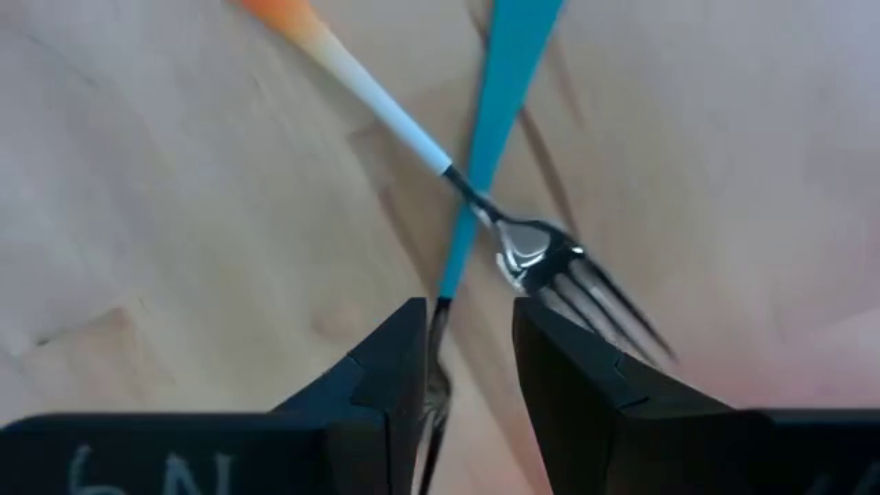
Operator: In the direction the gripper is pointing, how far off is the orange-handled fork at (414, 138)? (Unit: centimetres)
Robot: About 3.1 cm.
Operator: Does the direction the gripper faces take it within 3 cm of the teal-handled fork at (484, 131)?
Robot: No.
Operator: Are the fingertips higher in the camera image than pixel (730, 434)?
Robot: Yes.
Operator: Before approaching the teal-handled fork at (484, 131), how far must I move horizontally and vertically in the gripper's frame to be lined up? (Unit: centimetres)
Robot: Shift 0.2 cm right and 4.3 cm up.
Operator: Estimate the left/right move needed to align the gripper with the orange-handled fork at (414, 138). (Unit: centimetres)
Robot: From here, 1.7 cm left.
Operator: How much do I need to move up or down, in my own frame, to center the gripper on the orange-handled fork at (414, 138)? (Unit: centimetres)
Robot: Nudge it 4.1 cm up.
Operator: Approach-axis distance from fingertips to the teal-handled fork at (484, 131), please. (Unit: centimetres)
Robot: Roughly 2.9 cm ahead of the tips.
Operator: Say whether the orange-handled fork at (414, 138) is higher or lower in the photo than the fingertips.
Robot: The orange-handled fork at (414, 138) is higher in the photo.
